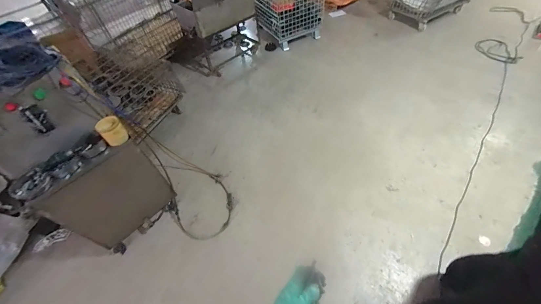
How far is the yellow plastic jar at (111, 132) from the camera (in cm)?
117.2
